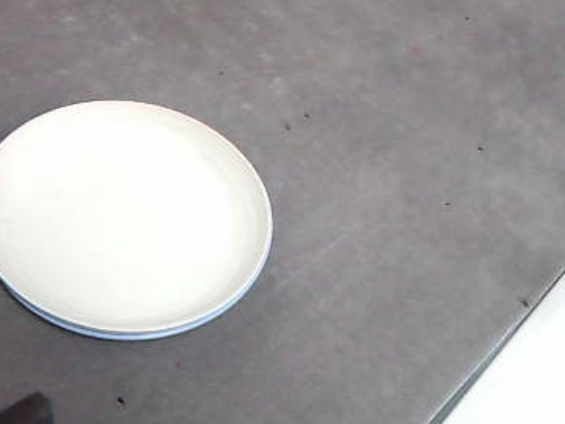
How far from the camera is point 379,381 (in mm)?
496

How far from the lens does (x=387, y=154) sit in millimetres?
624

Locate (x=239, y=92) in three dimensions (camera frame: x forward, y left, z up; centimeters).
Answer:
(63.5, 3.8, 10.6)

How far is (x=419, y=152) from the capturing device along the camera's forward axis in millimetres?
633

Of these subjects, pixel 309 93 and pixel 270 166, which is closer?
pixel 270 166

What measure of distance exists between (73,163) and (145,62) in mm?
135

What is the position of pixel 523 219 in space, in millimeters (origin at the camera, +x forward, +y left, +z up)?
(610, -212, -7)

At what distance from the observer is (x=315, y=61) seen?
2.219 ft

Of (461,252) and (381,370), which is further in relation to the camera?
(461,252)

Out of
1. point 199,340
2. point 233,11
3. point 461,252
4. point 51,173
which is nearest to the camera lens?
point 199,340

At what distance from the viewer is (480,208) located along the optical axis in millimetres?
608

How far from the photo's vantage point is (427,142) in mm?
643

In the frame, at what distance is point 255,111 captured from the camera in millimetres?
626

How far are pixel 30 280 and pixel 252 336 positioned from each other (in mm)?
155

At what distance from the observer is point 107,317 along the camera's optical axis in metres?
0.48

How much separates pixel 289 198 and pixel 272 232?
0.04 meters

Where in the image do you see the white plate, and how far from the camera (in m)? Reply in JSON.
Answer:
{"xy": [120, 216], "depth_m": 0.530}

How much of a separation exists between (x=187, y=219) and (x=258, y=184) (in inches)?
2.53
